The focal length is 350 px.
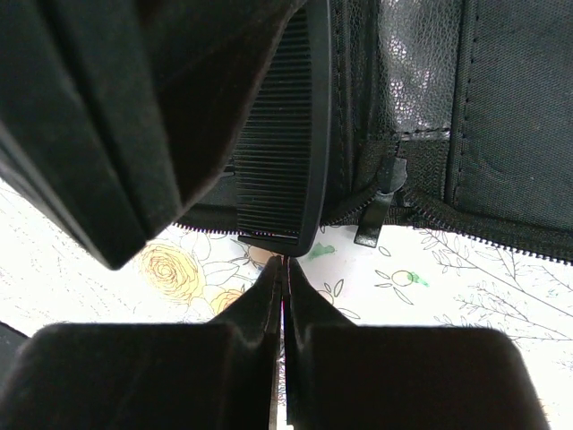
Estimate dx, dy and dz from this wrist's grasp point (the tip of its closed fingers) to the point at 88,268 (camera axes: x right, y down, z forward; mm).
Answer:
(-106, 8, 40)

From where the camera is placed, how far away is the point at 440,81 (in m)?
0.102

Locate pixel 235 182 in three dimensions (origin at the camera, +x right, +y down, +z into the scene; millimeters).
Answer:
(-20, -14, 133)

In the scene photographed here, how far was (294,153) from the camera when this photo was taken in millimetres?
120

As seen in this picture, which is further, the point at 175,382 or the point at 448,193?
the point at 448,193

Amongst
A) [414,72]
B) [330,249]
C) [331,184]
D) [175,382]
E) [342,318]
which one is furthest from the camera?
[330,249]

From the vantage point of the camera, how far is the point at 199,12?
0.047 metres

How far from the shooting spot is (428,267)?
0.141m

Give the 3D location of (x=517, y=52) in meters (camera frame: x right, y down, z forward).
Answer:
(0.061, -0.044, 0.092)

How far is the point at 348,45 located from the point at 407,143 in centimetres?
3.5

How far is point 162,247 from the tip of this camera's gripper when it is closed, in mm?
63

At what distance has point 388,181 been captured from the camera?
11.6cm

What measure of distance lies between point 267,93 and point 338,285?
86 mm

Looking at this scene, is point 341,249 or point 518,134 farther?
point 341,249

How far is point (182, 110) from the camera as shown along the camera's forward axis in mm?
49

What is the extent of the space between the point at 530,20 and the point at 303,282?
0.093 metres

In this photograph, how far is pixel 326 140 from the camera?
0.376ft

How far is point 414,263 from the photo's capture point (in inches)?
5.59

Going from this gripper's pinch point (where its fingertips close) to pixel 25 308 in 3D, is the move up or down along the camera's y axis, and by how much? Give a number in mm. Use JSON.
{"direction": "down", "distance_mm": 37}

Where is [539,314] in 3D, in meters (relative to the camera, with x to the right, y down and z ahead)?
(0.101, 0.038, 0.138)

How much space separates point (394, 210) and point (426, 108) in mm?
36

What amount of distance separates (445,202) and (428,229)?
0.063 ft

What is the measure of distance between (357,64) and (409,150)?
0.031 metres

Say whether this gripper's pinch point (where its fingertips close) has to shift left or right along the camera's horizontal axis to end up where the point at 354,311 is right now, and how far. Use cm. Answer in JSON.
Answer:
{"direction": "right", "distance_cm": 3.2}

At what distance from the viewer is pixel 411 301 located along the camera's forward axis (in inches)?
5.89

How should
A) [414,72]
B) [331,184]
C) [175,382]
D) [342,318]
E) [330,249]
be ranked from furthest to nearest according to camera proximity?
[330,249], [331,184], [414,72], [342,318], [175,382]
